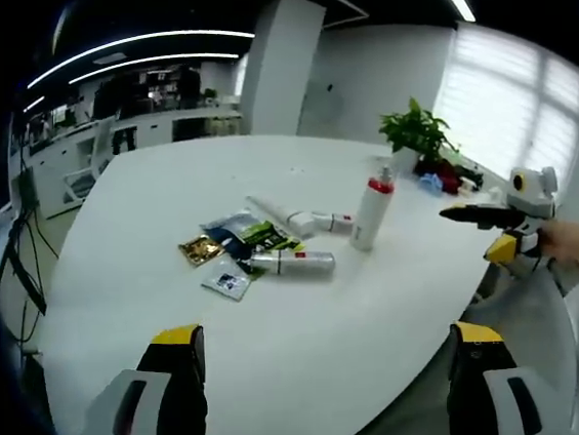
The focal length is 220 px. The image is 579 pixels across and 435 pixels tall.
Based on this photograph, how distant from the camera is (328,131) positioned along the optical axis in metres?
3.131

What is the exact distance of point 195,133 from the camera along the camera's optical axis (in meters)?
2.969

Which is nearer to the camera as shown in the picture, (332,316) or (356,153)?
(332,316)

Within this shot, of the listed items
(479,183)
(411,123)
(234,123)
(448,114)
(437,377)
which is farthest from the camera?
(234,123)

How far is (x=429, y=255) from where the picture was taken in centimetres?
38.7

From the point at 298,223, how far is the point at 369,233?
126mm

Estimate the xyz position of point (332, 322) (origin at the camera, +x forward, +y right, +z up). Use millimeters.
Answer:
(245, 51, -131)

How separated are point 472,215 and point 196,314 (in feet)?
1.380

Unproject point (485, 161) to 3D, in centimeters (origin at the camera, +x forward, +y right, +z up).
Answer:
(143.0, 187.8, 61.6)

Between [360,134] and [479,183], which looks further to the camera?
[360,134]

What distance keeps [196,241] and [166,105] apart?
3962mm

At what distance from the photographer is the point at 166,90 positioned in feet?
11.098

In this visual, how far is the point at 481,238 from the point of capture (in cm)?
49.6

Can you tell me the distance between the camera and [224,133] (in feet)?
10.364

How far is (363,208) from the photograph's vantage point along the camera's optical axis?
35.1 centimetres

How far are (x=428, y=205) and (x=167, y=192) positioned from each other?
801 mm

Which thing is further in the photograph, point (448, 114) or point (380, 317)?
point (448, 114)

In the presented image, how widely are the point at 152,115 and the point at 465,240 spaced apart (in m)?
3.245

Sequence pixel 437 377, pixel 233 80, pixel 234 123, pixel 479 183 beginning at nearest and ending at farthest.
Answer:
pixel 437 377
pixel 479 183
pixel 234 123
pixel 233 80

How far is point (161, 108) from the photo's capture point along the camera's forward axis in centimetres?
300.0

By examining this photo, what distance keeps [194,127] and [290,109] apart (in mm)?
1478

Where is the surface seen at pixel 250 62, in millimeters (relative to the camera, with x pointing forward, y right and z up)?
(2406, -617, 2140)

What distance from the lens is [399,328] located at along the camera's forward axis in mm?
237
